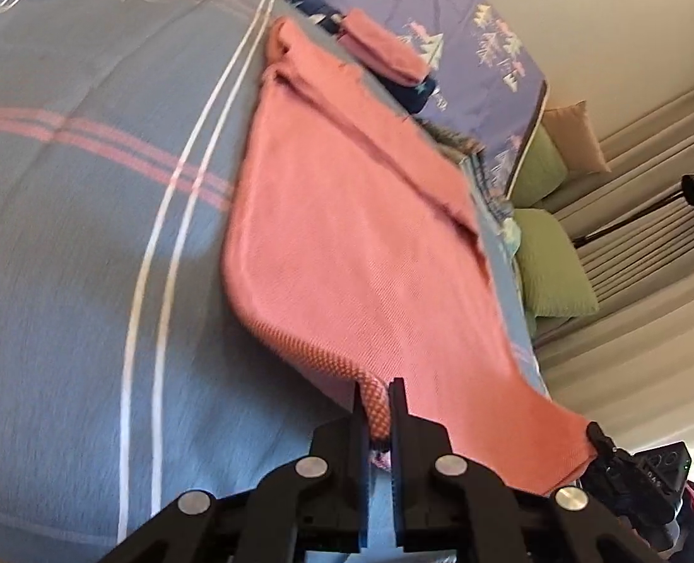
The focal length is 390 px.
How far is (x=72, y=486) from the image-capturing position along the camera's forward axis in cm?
9.8

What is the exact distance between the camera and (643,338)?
3.844 feet

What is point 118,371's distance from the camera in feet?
0.426

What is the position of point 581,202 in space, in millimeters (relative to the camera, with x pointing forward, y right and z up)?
(1604, 1118, 393)

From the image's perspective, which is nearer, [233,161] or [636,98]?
[233,161]

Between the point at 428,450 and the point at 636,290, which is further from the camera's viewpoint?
the point at 636,290

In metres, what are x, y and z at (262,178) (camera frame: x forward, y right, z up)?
(0.237, -0.054, 0.065)

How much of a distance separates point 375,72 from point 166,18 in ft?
1.579

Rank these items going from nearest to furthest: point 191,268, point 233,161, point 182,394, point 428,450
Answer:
1. point 428,450
2. point 182,394
3. point 191,268
4. point 233,161

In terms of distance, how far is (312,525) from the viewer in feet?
0.198

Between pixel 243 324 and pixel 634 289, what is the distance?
5.232 feet

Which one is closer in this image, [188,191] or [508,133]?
[188,191]

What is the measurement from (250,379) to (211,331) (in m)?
0.028

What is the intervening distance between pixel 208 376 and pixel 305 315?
2.72 inches

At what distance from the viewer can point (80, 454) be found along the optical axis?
106 millimetres

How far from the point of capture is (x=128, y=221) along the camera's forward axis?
6.31 inches

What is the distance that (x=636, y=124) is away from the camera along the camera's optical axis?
1.501 metres

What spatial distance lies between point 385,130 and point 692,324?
1409 millimetres

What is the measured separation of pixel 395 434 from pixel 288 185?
0.661 feet

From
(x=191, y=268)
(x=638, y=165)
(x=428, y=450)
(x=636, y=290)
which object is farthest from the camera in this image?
(x=638, y=165)

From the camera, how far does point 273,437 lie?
16.6cm

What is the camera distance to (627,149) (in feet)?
4.940

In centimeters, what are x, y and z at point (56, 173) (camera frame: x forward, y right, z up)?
(14.3, -14.1, 5.2)
